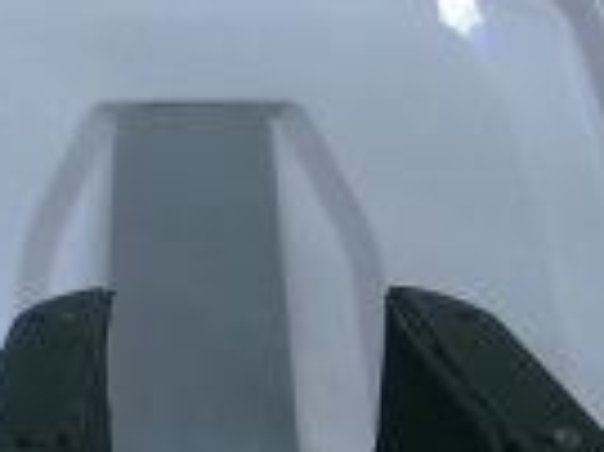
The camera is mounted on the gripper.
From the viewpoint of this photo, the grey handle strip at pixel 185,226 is 133 mm away.
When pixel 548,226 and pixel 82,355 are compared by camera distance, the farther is pixel 548,226.
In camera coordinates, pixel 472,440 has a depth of 79 mm.
